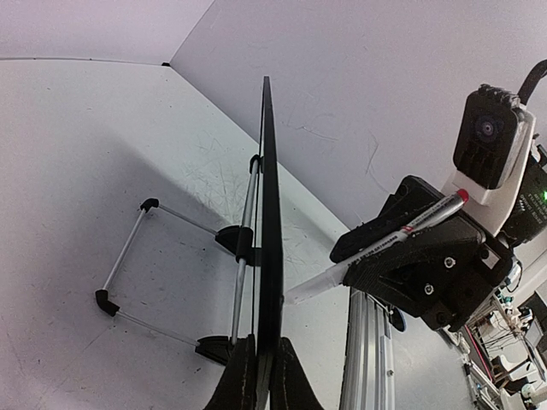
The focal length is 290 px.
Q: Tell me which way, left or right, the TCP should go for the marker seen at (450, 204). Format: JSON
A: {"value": "right"}
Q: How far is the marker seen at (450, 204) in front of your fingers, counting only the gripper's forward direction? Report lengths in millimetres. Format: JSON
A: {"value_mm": 67}
